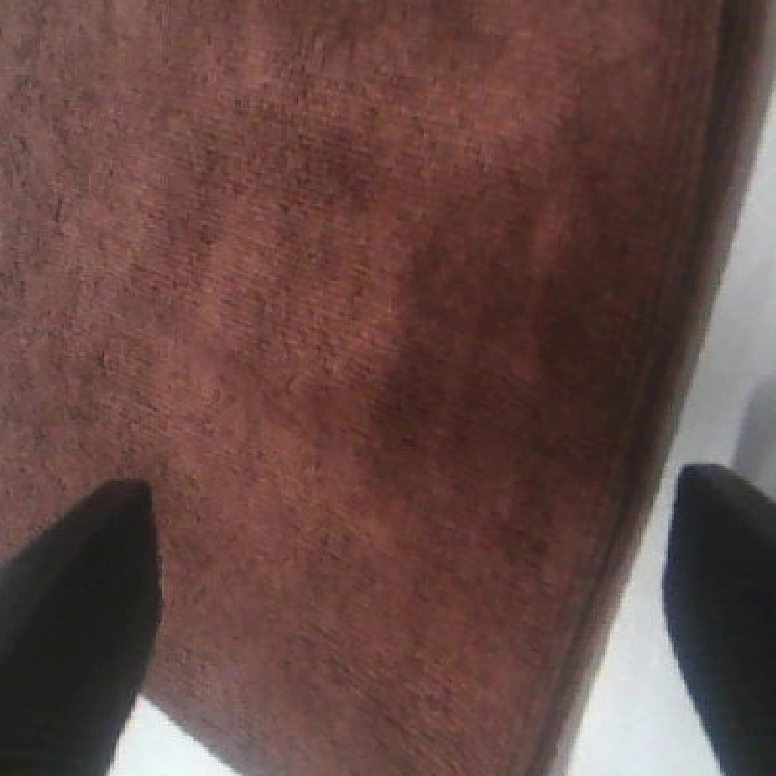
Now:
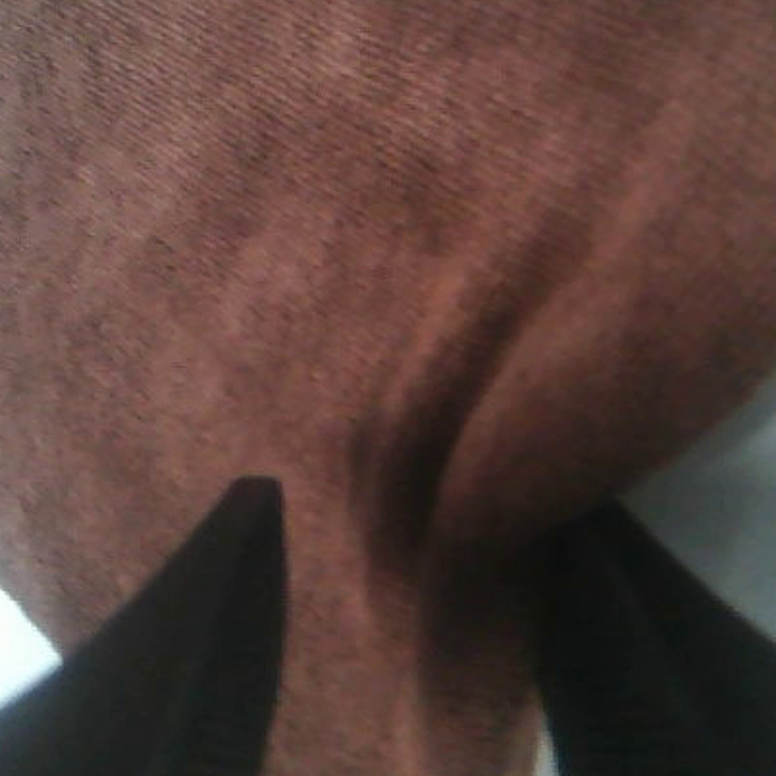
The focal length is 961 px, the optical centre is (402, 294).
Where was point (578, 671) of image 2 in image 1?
on the gripper
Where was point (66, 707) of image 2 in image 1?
on the gripper
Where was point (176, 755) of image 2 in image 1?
on the gripper
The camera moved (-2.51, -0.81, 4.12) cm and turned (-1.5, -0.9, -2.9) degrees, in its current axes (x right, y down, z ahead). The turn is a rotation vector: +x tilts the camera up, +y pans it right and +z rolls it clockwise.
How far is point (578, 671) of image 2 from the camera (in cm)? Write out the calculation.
Same point in image 1: it moves with the camera, so can't triangulate
Estimated depth ≈ 10.0 cm
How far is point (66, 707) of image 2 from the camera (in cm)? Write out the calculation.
Same point in image 1: it moves with the camera, so can't triangulate
Estimated depth ≈ 7.1 cm
